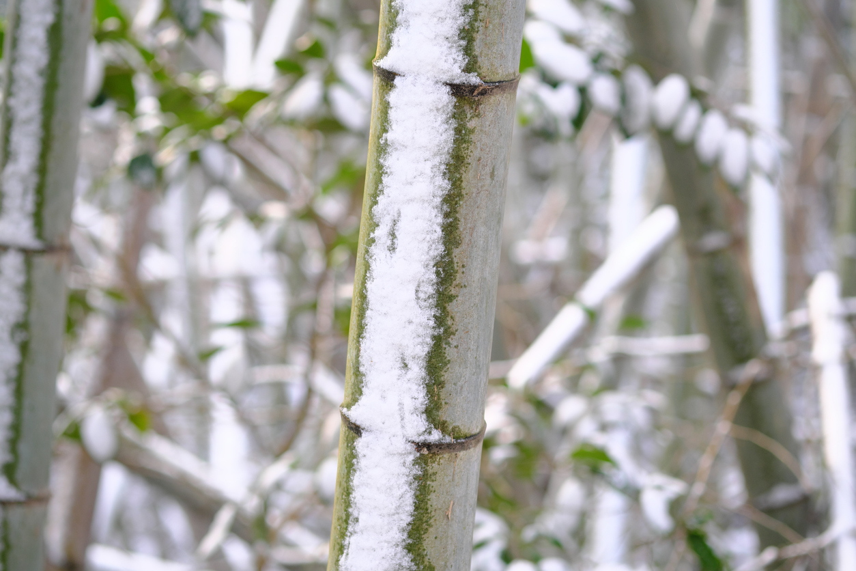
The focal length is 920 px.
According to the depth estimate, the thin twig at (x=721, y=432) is 1.5 m from the camera.
